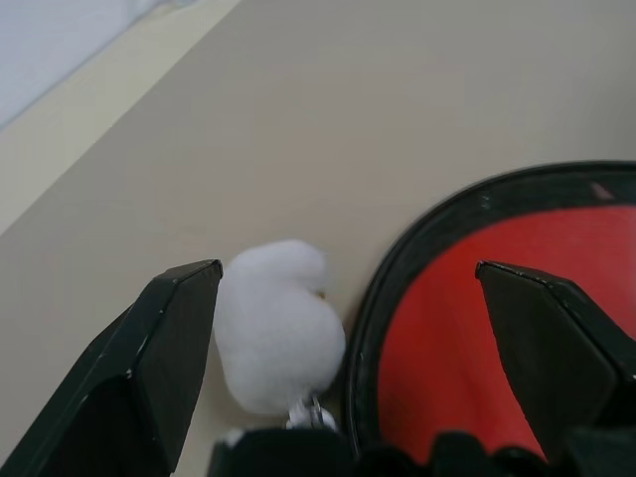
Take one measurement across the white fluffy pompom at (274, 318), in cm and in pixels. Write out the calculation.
Real size ≈ 5.6 cm
Edge pixels: (257, 247), (296, 403)
Apparent size = √((296 - 257)² + (403 - 247)²) = 161 px
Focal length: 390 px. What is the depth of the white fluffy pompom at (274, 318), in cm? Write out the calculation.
Distance = focal length · real size / apparent size = 390 · 5.6 / 161 = 13.6 cm
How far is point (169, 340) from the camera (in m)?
0.069
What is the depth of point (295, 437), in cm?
5.3
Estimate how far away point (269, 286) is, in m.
0.136
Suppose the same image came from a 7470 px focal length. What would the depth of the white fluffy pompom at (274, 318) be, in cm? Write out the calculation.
Distance = focal length · real size / apparent size = 7470 · 5.6 / 161 = 259.8 cm
